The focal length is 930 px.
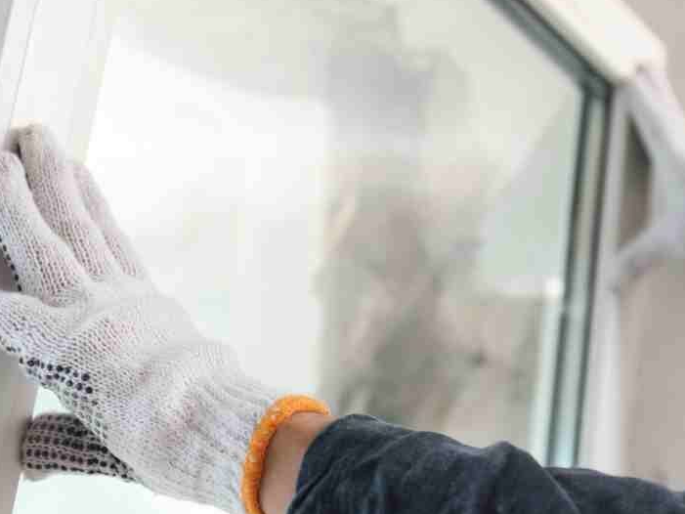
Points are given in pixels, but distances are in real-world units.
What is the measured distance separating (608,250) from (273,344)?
21.8 inches

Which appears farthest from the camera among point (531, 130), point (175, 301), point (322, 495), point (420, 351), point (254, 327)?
point (531, 130)

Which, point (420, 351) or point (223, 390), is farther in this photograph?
point (420, 351)

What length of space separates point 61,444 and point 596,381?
0.73 metres

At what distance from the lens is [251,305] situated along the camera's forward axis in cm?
71

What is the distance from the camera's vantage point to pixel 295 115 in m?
0.76

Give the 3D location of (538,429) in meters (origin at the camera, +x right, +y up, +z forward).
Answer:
(0.22, -0.20, 1.05)

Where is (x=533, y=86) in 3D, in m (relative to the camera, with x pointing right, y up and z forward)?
(0.22, 0.20, 1.07)

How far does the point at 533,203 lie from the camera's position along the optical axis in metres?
1.07

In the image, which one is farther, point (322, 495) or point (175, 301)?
point (175, 301)

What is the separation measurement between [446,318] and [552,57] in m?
0.37

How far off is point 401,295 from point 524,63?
35cm

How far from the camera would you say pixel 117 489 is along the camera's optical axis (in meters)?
0.61

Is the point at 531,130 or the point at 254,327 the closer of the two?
the point at 254,327

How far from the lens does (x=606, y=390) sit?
1.07 meters

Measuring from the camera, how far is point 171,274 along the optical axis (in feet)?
2.13

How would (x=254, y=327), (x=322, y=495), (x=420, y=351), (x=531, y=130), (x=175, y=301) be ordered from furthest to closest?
(x=531, y=130), (x=420, y=351), (x=254, y=327), (x=175, y=301), (x=322, y=495)

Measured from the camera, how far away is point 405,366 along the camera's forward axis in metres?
0.87

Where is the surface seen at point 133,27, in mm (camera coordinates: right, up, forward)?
(-137, 151, 621)

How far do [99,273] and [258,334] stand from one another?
0.22 metres

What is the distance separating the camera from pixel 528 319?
104 centimetres

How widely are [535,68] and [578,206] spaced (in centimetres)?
19

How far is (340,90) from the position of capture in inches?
31.9
